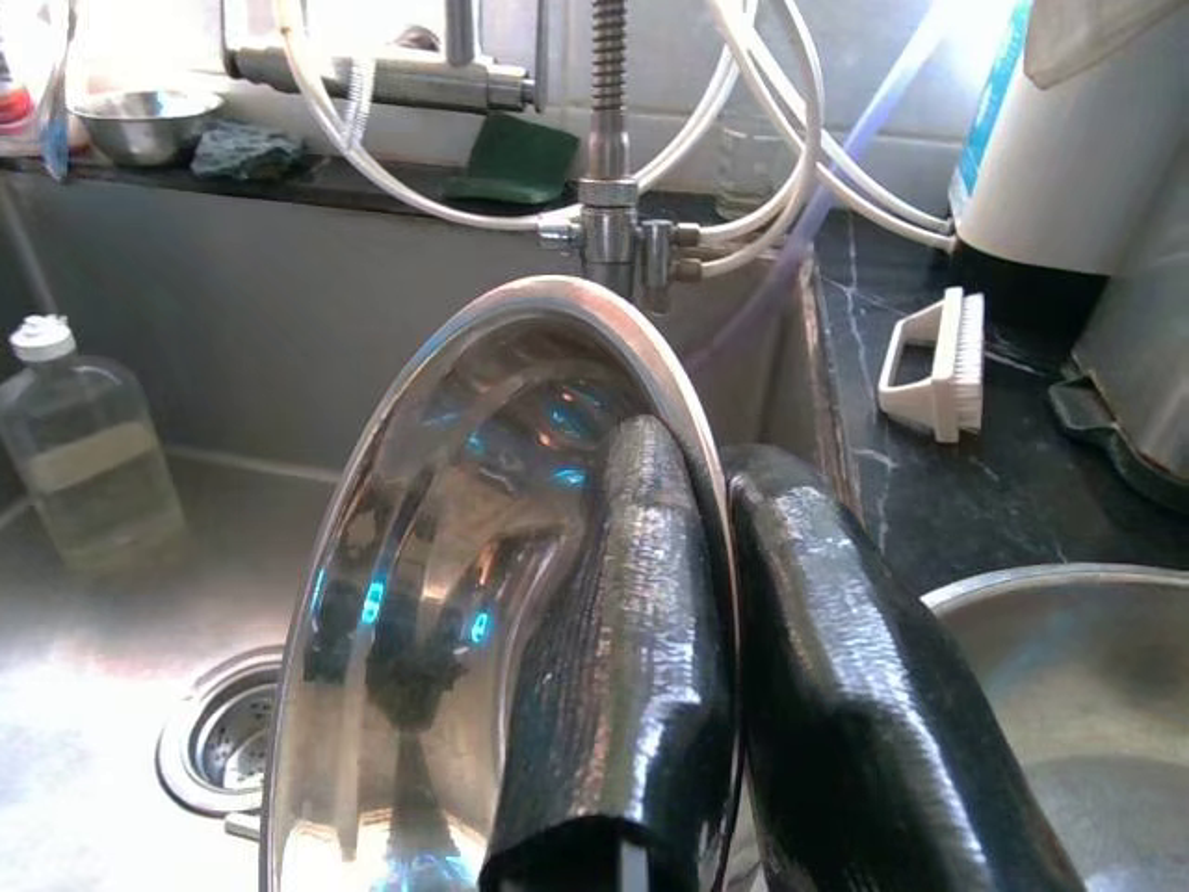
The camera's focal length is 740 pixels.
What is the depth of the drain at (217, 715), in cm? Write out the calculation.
Real size ≈ 9.3 cm
Opposite edges: (203, 813), (225, 662)
Size in the image = √((225 − 203)² + (813 − 662)²) = 153 px
Depth = focal length × real size / size in the image = 740 × 9.3 / 153 = 45.0 cm
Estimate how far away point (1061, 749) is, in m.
0.16
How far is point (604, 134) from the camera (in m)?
0.29
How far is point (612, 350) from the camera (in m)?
0.11
